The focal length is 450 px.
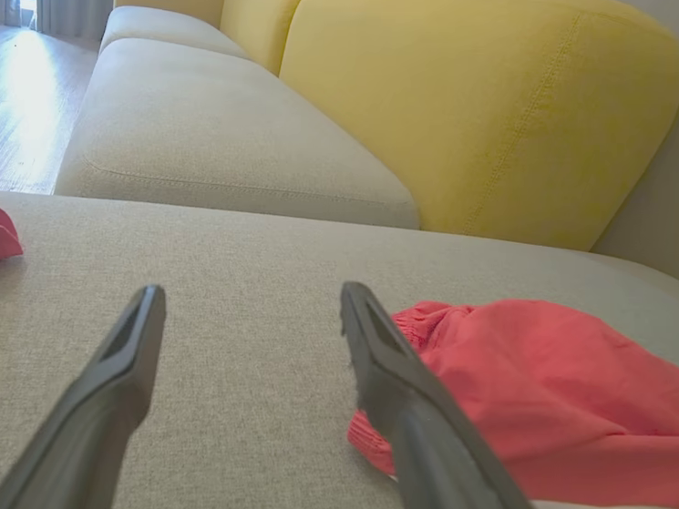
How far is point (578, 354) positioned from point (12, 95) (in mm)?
2083

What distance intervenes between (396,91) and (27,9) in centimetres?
328.8

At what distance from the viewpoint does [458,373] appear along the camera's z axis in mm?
228

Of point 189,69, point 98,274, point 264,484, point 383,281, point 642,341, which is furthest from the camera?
point 189,69

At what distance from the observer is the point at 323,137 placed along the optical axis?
84.5 centimetres

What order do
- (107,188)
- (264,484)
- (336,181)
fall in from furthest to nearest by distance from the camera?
(336,181) > (107,188) > (264,484)

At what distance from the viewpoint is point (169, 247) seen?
13.26 inches

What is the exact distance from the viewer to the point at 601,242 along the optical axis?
89.5cm

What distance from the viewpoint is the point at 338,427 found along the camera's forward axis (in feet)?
0.79

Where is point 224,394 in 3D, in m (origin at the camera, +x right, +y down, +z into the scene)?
(-0.061, 0.075, 0.231)

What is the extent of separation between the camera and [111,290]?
269mm

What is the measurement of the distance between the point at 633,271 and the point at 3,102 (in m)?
1.98

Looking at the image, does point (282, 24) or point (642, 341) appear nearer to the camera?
point (642, 341)

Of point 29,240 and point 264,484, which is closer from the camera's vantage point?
point 264,484

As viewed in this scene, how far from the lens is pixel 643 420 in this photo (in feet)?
0.84

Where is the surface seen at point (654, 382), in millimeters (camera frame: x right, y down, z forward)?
(173, 72, 277)

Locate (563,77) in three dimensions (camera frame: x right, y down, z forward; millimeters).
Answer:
(299, -240, 666)

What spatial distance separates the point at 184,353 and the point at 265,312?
6.9 cm

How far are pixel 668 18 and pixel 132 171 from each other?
90.1cm

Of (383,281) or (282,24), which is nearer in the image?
(383,281)

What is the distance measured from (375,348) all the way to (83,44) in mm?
3509

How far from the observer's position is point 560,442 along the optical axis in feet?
0.73

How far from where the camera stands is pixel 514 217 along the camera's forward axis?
2.512ft
